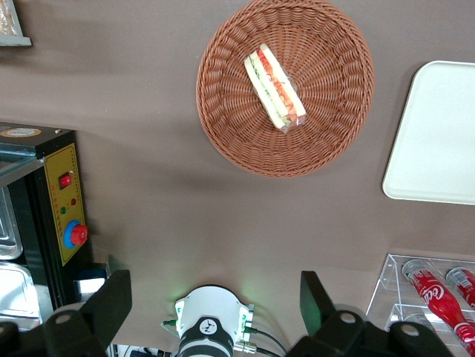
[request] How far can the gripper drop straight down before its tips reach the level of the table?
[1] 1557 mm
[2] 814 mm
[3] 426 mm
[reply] 3
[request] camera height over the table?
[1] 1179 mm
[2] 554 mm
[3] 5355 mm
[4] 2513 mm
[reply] 2
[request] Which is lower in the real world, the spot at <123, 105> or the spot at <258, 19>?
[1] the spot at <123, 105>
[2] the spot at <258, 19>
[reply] 1
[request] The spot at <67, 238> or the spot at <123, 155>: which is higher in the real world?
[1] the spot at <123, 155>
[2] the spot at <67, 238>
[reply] 2
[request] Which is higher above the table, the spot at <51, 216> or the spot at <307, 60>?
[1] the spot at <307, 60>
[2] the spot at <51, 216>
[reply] 2
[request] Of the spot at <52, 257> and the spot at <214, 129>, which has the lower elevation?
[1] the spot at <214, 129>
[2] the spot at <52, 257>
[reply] 1
